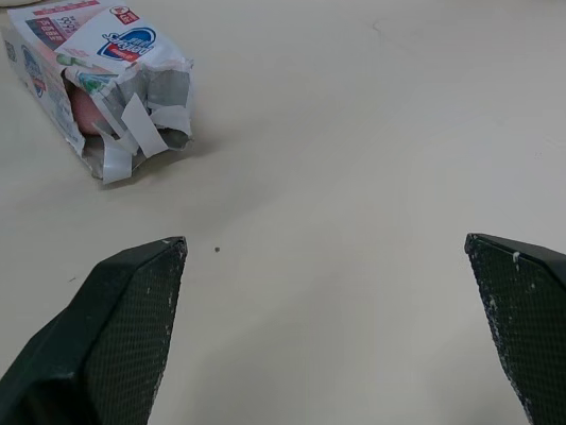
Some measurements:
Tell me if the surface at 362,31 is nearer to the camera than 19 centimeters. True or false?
False

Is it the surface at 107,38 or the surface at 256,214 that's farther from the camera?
I think the surface at 107,38.

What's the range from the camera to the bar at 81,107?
The camera is 18.1 centimeters from the bar at 81,107.

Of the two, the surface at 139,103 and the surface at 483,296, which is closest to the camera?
I'd say the surface at 483,296.

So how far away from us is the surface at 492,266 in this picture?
It's roughly 9.0 centimeters from the lens.

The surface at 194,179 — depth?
18.6 centimeters or so.

